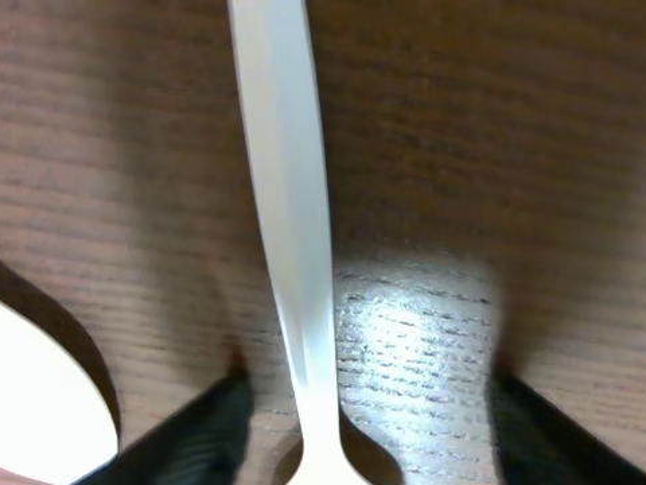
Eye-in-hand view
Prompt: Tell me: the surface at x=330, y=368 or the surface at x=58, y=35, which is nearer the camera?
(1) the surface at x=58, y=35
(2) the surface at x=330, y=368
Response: (1) the surface at x=58, y=35

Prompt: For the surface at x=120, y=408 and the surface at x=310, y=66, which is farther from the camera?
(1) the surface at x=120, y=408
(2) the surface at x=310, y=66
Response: (1) the surface at x=120, y=408

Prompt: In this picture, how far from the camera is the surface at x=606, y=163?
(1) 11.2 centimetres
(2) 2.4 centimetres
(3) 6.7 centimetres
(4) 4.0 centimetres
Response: (3) 6.7 centimetres

